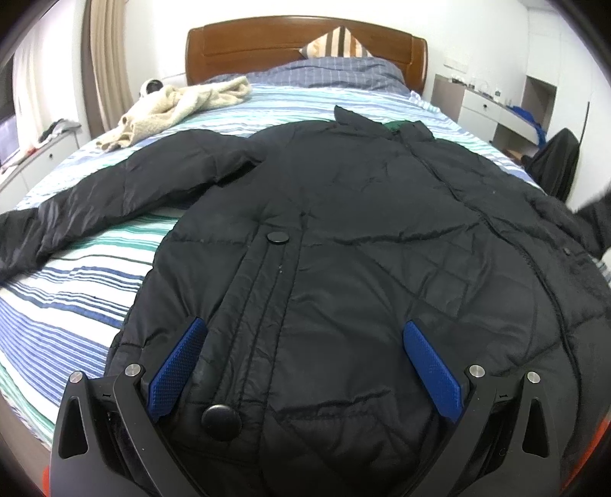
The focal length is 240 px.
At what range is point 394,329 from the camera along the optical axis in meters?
0.10

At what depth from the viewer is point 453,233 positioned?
5.91 inches

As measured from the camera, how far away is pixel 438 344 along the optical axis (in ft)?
0.24

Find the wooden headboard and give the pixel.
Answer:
(267,41)

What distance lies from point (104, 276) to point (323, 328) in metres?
0.17

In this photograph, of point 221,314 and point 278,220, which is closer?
point 221,314

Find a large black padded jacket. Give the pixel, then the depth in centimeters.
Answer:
(343, 237), 15.7 centimeters

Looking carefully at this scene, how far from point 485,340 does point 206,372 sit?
0.13 metres

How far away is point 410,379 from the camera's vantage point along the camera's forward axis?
79 mm

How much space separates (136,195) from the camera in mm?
179

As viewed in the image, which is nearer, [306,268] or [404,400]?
[404,400]

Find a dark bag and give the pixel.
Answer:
[557,161]

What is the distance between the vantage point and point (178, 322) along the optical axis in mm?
99

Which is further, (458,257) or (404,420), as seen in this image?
(458,257)

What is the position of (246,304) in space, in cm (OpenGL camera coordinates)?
(-2.8, -2.5, -11.5)

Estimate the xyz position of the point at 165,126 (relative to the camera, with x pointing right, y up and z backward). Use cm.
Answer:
(-31.1, 29.5, -42.0)

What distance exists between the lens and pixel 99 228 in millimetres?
169

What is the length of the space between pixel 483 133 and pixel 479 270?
191.9 cm

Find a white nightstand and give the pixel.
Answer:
[477, 111]

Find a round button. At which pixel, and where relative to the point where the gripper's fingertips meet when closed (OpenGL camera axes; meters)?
[216,417], offset (-0.030, -0.023, 0.065)

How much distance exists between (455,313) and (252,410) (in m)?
0.10

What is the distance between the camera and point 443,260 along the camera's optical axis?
12.8 centimetres

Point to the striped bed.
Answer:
[68,298]
